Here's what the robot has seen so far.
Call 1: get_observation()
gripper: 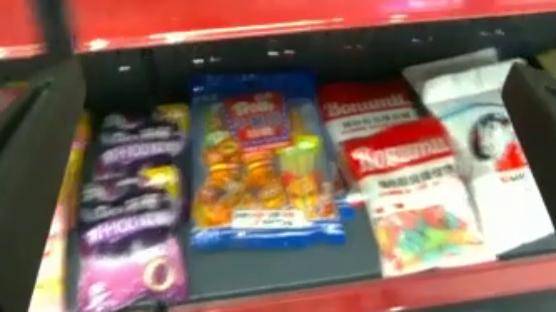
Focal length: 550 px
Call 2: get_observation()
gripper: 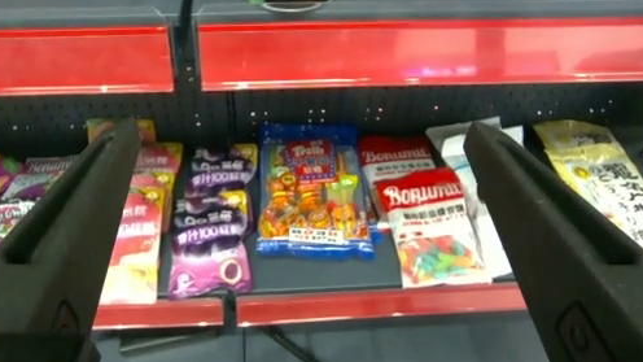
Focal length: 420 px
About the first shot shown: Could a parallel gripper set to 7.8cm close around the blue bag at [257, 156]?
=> No.
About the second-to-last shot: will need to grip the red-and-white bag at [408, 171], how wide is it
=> 11.2cm.
